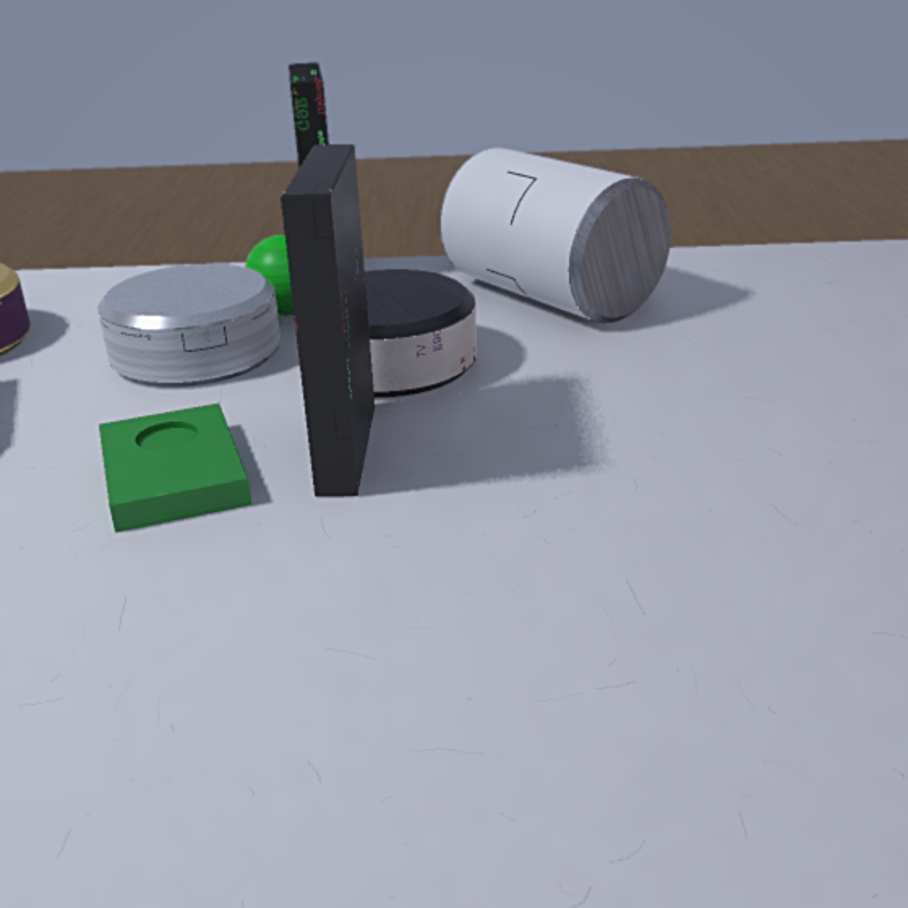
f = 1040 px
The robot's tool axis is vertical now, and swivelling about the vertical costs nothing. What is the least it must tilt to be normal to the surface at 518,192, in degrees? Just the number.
43
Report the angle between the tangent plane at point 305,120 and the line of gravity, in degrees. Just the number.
0
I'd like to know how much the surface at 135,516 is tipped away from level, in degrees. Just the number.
90
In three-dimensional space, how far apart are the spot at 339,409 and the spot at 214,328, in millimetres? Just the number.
129
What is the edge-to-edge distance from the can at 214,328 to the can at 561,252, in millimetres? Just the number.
106
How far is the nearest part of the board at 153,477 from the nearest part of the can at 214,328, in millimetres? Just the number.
45
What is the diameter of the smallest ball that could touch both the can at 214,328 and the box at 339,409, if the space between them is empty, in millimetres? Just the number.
61
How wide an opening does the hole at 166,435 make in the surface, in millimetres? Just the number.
25
